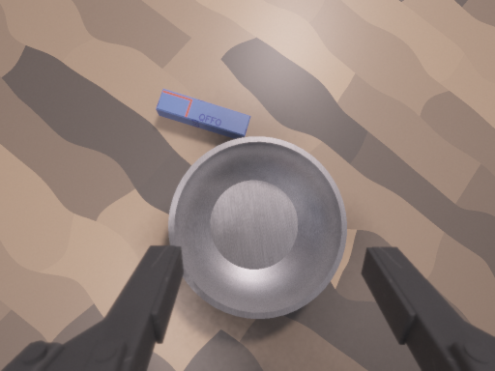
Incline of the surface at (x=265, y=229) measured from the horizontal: 0°
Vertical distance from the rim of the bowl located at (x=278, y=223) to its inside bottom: 2.7 cm
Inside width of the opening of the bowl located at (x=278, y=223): 10.2 cm
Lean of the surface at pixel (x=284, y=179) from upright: 55°
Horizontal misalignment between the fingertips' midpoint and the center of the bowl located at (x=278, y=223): 1.5 cm
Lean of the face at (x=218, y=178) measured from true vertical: 51°
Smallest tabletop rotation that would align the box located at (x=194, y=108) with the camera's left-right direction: 16°
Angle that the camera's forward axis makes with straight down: 10°
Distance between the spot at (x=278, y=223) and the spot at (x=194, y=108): 9.9 cm
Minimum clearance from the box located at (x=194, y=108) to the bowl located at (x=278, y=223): 1.1 cm
